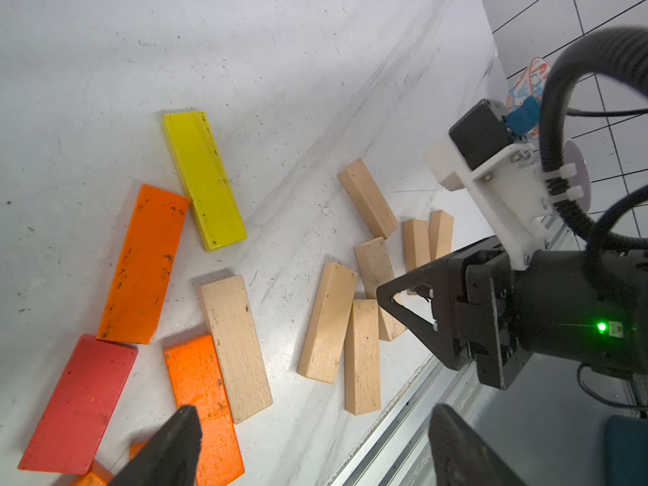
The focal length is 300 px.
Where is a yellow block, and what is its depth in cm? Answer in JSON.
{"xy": [190, 139], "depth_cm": 20.3}
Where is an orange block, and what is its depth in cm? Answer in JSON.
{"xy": [190, 359], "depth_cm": 18.8}
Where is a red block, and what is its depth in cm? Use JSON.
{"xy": [80, 407], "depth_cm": 15.7}
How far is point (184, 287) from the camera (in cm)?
20.3
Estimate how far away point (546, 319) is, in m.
0.160
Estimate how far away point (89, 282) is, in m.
0.176
